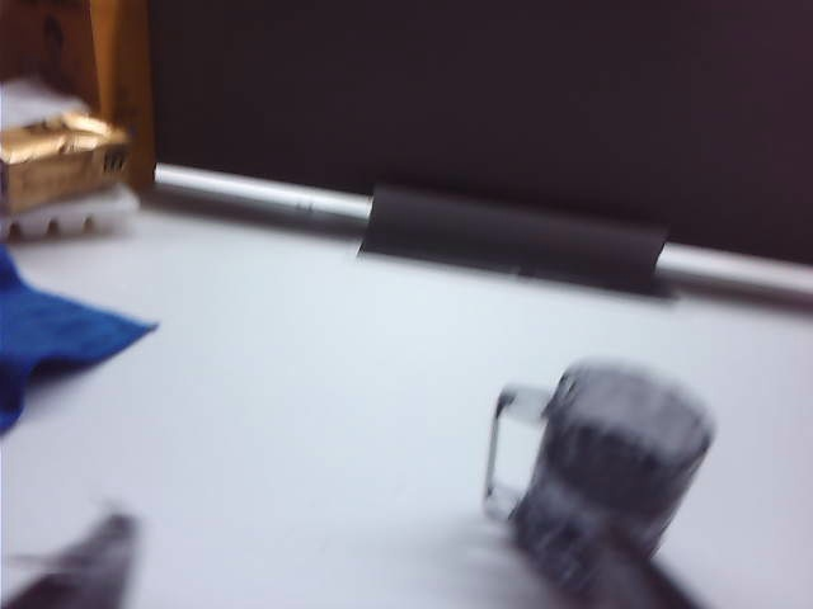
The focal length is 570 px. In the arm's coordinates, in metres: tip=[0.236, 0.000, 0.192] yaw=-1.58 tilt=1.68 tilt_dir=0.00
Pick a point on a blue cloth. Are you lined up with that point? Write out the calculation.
Blue cloth: pixel (51, 335)
Going straight down, the gripper lands: below the image
Offset right in the image ≈ -0.239 m
Offset up in the image ≈ 0.299 m
Image right, in the arm's axes = (cos(yaw), sin(yaw)) = (cos(-1.58), sin(-1.58)) = (-0.009, -1.000)
Image up, in the arm's axes = (-sin(yaw), cos(yaw)) = (1.000, -0.009)
Move = offset right · image right + offset up · image up = -0.239 · (-0.009, -1.000) + 0.299 · (1.000, -0.009) = (0.301, 0.236) m
Goal = tip + move = (0.236, 0.000) + (0.301, 0.236) = (0.537, 0.236) m
Distance to move = √(0.301² + 0.236²) = 0.382 m
Lined up (within 0.02 m)? 0.382 ≥ 0.02, so no
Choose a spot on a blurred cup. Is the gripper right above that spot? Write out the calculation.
Blurred cup: pixel (616, 463)
Going straight down, the gripper lands: below the image
Offset right in the image ≈ 0.111 m
Offset up in the image ≈ 0.144 m
Image right, in the arm's axes = (cos(yaw), sin(yaw)) = (cos(-1.58), sin(-1.58)) = (-0.009, -1.000)
Image up, in the arm's axes = (-sin(yaw), cos(yaw)) = (1.000, -0.009)
Move = offset right · image right + offset up · image up = 0.111 · (-0.009, -1.000) + 0.144 · (1.000, -0.009) = (0.143, -0.112) m
Goal = tip + move = (0.236, 0.000) + (0.143, -0.112) = (0.379, -0.112) m
Distance to move = √(0.143² + (-0.112)²) = 0.182 m
Lined up (within 0.02 m)? 0.182 ≥ 0.02, so no
